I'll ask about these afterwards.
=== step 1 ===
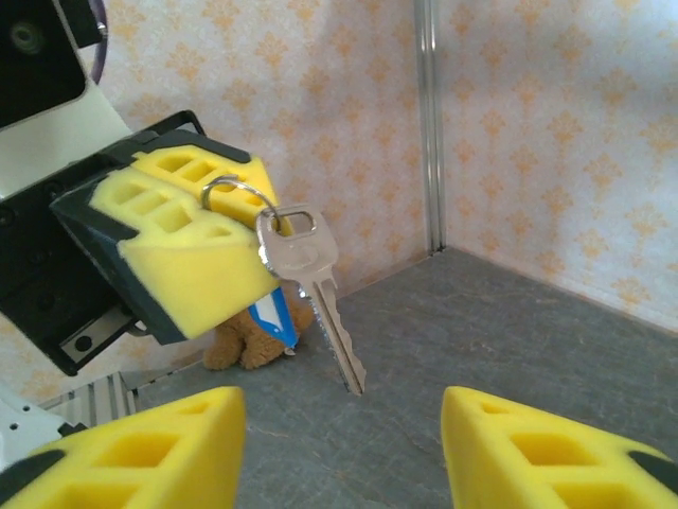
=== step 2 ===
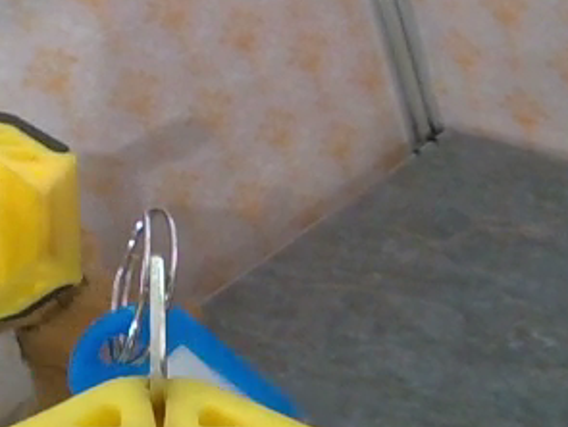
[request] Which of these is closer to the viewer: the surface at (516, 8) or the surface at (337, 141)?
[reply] the surface at (516, 8)
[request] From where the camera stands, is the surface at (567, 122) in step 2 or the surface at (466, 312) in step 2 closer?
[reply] the surface at (466, 312) in step 2
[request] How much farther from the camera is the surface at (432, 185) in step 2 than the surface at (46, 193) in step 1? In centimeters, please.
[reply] 72.9 cm
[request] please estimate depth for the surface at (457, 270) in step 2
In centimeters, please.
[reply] 73.4 cm
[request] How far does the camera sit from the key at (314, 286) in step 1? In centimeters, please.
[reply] 10.6 cm
